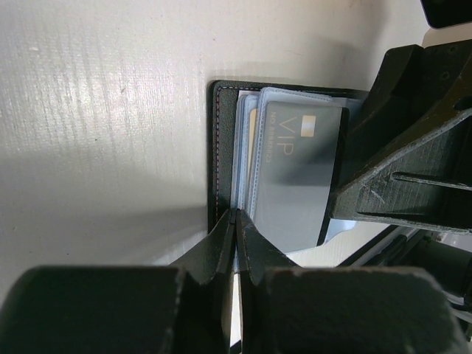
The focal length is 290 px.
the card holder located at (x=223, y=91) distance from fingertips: 6.1 cm
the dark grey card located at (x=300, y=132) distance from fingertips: 5.4 cm
